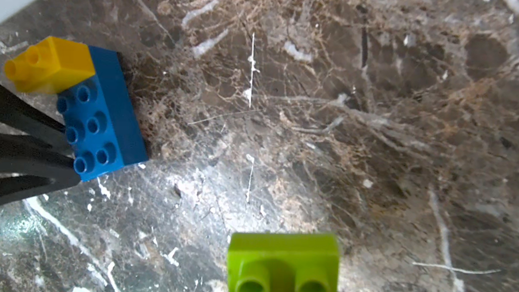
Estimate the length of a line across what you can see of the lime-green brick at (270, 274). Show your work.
True size ≈ 3.1 cm
Edge pixels: (227, 274), (338, 275)
Apparent size = √((338 − 227)² + (275 − 274)²) = 111 px
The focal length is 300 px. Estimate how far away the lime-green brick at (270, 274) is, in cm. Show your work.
Depth = focal length × true size ÷ apparent size = 300 × 3.1 ÷ 111 = 8.4 cm
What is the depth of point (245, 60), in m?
0.154
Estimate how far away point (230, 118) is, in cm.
15.9
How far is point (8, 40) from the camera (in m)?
0.200
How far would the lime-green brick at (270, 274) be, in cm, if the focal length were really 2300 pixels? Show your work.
Depth = focal length × true size ÷ apparent size = 2300 × 3.1 ÷ 111 = 64.2 cm
